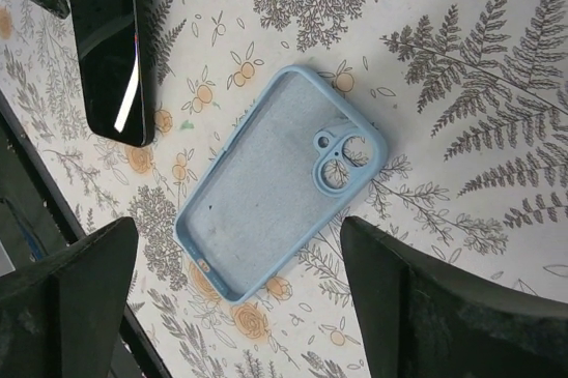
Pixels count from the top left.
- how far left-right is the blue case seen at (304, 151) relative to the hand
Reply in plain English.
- Roughly 3.8 cm to the right for the blue case.
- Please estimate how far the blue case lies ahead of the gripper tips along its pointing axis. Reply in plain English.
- Estimated 7.7 cm.
